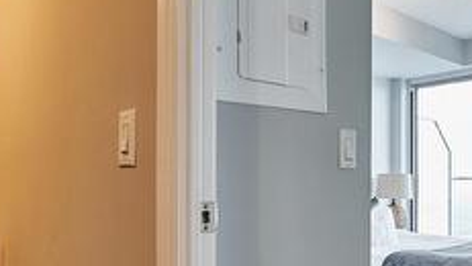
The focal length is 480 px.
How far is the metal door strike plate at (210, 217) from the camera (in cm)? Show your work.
Edges: (208, 201), (208, 233)
Physical size: about 6.8 cm
Size in pixels = 233 - 201 = 32 px
Depth = focal length * physical size / size in pixels = 480 * 6.8 / 32 = 102.0 cm
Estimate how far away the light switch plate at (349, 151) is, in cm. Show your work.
Edges: (348, 128), (347, 169)
Physical size: about 12.5 cm
Size in pixels = sqrt((348 - 347)^2 + (169 - 128)^2) = 41 px
Depth = focal length * physical size / size in pixels = 480 * 12.5 / 41 = 146.3 cm
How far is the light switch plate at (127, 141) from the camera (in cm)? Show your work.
Edges: (126, 108), (127, 167)
Physical size: about 13.9 cm
Size in pixels = sqrt((127 - 126)^2 + (167 - 108)^2) = 59 px
Depth = focal length * physical size / size in pixels = 480 * 13.9 / 59 = 113.1 cm
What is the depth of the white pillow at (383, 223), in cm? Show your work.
Edges: (382, 199), (385, 247)
Physical size: about 36.4 cm
Size in pixels = sqrt((385 - 382)^2 + (247 - 199)^2) = 48 px
Depth = focal length * physical size / size in pixels = 480 * 36.4 / 48 = 364.0 cm
